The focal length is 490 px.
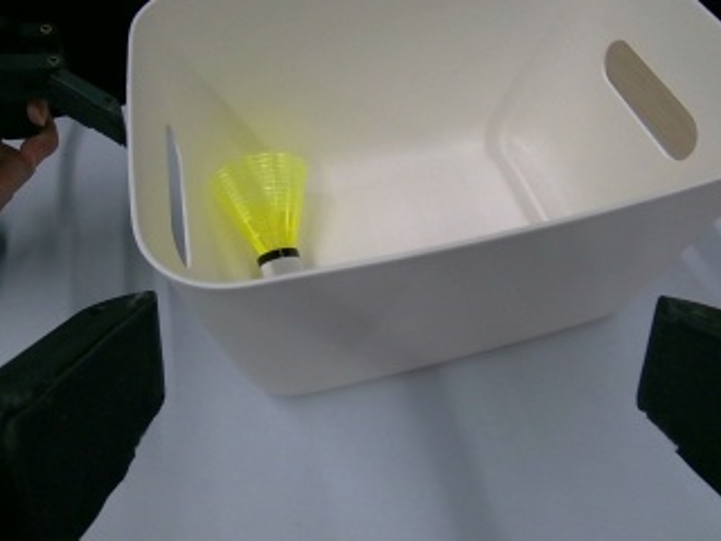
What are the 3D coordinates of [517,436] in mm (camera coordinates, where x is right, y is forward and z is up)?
(87, 272, -92)

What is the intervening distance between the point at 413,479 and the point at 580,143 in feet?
0.780

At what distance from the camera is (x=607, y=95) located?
293 mm

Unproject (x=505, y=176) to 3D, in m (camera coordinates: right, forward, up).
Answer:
(0.107, 0.364, 0.069)

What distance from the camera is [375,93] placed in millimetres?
335

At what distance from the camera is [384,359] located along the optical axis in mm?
245

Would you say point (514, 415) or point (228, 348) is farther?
point (514, 415)

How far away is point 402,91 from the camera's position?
13.34 inches

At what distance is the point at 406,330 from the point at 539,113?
0.222 m

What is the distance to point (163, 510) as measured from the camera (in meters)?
0.252

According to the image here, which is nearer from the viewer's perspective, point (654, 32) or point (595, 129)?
point (654, 32)

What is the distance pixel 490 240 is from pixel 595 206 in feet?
0.654

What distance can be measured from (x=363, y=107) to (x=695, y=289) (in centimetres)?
25.0

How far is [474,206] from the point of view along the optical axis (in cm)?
35.1

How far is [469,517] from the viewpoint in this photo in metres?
0.251

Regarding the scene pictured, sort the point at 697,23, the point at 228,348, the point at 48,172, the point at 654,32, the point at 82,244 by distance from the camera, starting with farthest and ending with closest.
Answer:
1. the point at 48,172
2. the point at 82,244
3. the point at 654,32
4. the point at 697,23
5. the point at 228,348

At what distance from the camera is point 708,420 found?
74 millimetres

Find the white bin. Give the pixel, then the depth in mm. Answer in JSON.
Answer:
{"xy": [458, 305], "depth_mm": 206}
